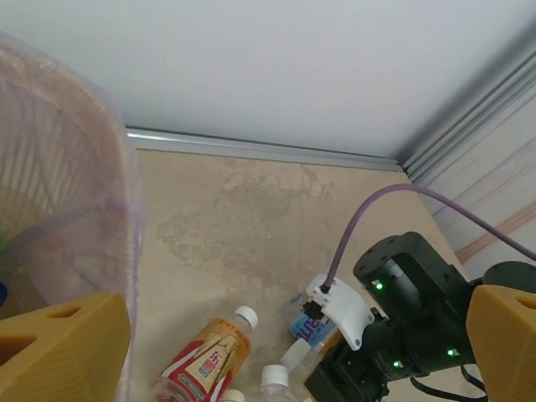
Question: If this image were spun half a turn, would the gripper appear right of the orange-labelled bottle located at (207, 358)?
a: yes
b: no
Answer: b

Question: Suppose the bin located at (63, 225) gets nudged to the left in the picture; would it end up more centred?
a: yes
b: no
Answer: b

